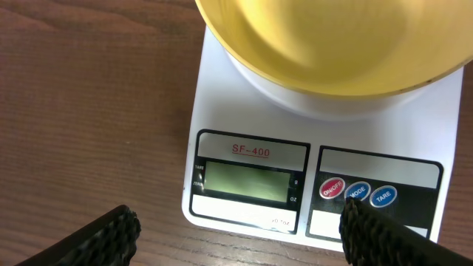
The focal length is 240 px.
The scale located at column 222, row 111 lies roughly 0.07 meters from the fingertips.
